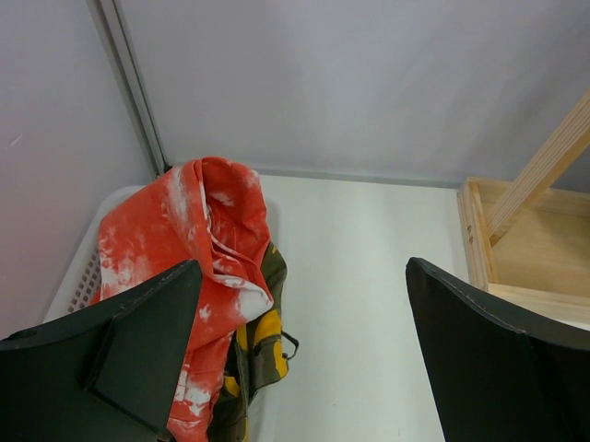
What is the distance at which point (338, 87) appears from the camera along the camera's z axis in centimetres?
57.6

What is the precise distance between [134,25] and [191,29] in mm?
81

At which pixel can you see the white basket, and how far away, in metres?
(78, 276), 0.439 metres

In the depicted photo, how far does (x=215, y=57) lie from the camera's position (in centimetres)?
54.2

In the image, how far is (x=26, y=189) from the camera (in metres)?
0.38

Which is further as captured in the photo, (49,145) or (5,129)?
(49,145)

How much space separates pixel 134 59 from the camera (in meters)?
0.54

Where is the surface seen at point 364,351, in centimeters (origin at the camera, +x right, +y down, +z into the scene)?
(9.1, 18.2, 50.2)

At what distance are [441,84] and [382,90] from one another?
0.09 meters

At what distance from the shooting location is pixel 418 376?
48.6 centimetres

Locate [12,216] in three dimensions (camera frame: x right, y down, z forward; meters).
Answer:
(-0.290, -0.005, 0.359)

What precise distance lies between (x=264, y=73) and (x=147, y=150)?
0.27 m

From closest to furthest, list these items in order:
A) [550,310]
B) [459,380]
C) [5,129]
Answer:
[459,380], [5,129], [550,310]

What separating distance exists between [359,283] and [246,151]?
326 millimetres

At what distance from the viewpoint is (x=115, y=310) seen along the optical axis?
9.1 cm

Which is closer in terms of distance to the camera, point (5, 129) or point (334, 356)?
point (5, 129)

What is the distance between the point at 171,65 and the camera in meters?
0.55

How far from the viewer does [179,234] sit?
35.8 centimetres
